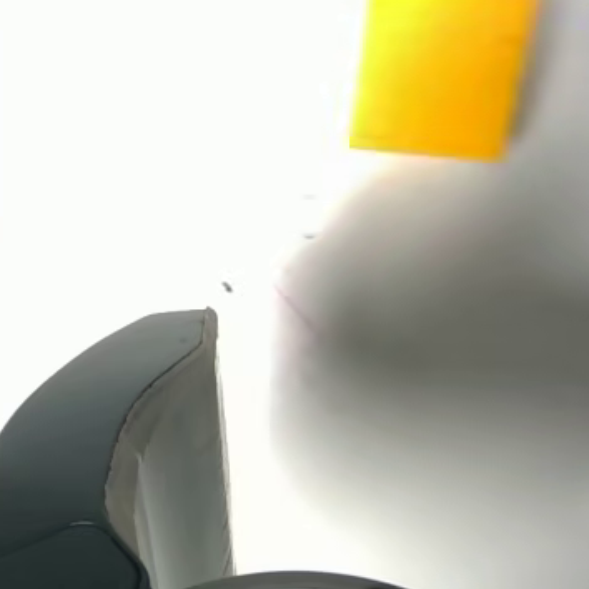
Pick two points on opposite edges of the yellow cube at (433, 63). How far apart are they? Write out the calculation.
Actual span ≈ 4.2 cm
Edge pixels: (359, 56), (525, 73)
Span in pixels = √((525 − 359)² + (73 − 56)²) = 167 px
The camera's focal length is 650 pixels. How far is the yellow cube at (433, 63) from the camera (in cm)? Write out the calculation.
Depth = focal length × actual span / span in pixels = 650 × 4.2 / 167 = 16.3 cm
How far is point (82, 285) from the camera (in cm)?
24.2
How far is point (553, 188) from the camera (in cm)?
19.9
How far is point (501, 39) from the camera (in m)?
0.161
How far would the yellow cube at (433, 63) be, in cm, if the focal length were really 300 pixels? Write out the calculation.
Depth = focal length × actual span / span in pixels = 300 × 4.2 / 167 = 7.5 cm
